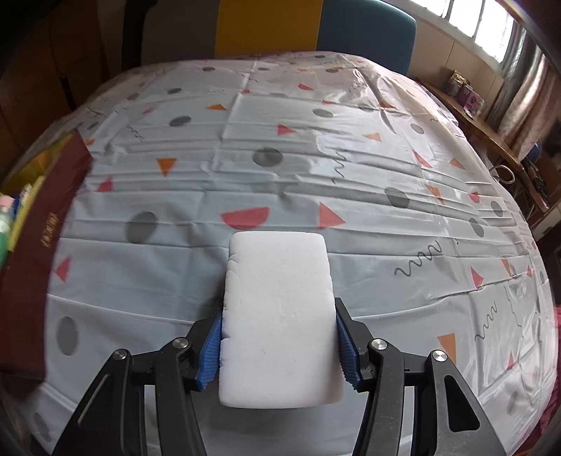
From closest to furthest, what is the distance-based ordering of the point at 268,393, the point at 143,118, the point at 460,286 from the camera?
the point at 268,393
the point at 460,286
the point at 143,118

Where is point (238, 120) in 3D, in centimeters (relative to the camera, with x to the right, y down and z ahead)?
(-5.1, -15.7, 23.7)

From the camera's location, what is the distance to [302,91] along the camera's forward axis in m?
0.317

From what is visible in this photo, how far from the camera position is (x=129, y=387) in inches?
1.97

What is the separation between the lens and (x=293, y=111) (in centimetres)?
26.2

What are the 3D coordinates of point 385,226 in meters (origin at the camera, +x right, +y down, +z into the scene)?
(0.095, -0.016, 0.175)

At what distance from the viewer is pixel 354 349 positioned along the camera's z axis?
74 millimetres

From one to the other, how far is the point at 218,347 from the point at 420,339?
142 mm

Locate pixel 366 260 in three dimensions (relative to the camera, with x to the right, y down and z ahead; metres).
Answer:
(0.068, 0.013, 0.157)

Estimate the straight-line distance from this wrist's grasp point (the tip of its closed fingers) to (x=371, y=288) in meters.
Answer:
0.068

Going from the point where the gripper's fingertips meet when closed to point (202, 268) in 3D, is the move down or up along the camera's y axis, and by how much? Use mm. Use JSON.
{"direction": "up", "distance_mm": 20}

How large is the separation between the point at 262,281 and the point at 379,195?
153mm

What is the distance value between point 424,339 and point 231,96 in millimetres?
391

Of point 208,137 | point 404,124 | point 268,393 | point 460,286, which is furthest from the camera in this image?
point 404,124

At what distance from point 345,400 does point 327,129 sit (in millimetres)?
280

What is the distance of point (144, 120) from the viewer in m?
0.235

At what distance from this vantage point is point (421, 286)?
14.9cm

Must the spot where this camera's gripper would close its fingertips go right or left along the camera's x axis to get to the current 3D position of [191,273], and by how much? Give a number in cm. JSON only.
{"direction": "left", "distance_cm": 6.1}

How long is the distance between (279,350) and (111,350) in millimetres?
117

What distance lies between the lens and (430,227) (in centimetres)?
18.1

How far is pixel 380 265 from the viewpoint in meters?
0.155

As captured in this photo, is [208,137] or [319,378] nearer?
[319,378]

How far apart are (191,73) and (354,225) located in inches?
18.91

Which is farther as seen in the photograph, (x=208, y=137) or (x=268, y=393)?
(x=208, y=137)

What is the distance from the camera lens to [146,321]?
0.116 meters

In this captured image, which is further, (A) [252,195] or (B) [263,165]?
(B) [263,165]

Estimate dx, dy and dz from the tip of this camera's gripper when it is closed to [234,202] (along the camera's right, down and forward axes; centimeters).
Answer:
(-3.7, -7.1, 4.2)
